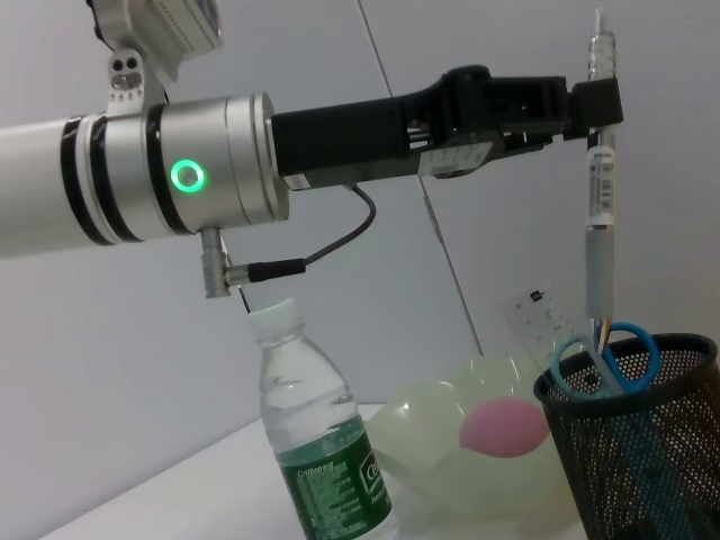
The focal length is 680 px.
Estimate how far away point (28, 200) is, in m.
0.298
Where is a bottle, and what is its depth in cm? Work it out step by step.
Pixel: (311, 416)
Edge pixels: (271, 444), (358, 413)
Span in pixels = √((358 - 271)² + (444 - 413)²) = 92 px
Physical span ≈ 5.7 cm
Distance = focal length · physical span / span in pixels = 680 · 5.7 / 92 = 42.1 cm
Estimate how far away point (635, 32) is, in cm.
46.0
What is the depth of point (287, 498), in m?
0.604
